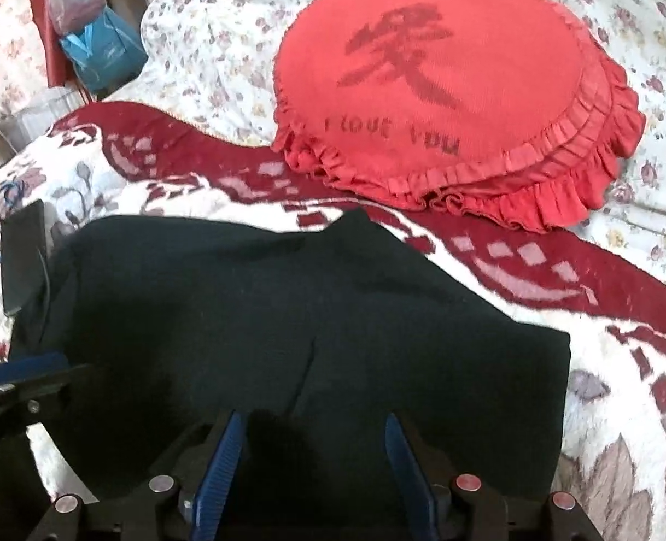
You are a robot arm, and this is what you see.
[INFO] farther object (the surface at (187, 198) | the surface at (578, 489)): The surface at (187, 198).
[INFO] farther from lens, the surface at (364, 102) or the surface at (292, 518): The surface at (364, 102).
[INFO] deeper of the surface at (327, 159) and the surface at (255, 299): The surface at (327, 159).
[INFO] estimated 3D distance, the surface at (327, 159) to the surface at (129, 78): 956 mm.
